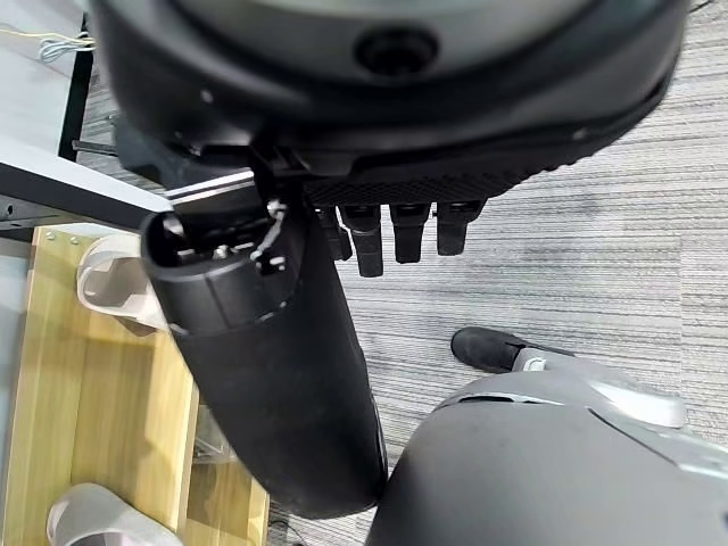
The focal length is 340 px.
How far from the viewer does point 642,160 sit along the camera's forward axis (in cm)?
52.5

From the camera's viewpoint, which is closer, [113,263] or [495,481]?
[495,481]

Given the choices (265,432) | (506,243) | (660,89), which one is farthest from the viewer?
(506,243)

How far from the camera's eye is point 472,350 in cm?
56.0

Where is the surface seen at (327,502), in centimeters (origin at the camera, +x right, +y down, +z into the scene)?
(-0.9, 5.6, 8.8)

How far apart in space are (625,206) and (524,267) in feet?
0.55

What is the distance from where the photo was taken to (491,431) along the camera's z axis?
0.10 m

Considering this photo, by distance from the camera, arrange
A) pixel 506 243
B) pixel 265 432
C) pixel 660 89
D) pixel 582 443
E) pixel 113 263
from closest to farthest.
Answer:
pixel 660 89 → pixel 265 432 → pixel 582 443 → pixel 113 263 → pixel 506 243

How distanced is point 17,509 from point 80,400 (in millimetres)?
155

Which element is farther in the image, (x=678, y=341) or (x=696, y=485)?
(x=678, y=341)

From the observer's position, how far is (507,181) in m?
0.07

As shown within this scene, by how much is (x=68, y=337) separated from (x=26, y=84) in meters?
0.84

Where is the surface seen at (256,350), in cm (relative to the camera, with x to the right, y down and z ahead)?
(-1.9, 1.2, 6.2)

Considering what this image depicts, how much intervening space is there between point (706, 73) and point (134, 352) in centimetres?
92.6

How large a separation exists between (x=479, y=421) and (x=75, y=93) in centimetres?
136.7

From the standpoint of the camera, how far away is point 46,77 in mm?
918

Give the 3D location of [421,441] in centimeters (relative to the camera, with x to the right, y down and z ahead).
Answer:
(1.7, 4.7, 10.0)

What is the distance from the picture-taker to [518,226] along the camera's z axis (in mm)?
577

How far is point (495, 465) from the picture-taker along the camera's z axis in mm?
94

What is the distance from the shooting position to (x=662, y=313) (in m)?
0.50

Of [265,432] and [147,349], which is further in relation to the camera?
[147,349]

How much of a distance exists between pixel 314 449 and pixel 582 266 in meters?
0.59

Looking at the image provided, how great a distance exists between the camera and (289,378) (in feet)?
0.22
